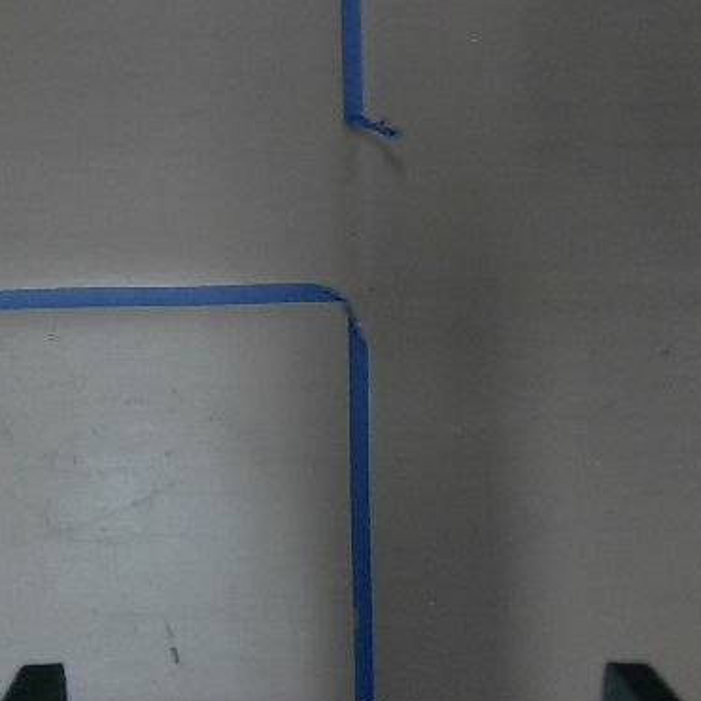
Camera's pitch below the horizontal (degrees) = 83
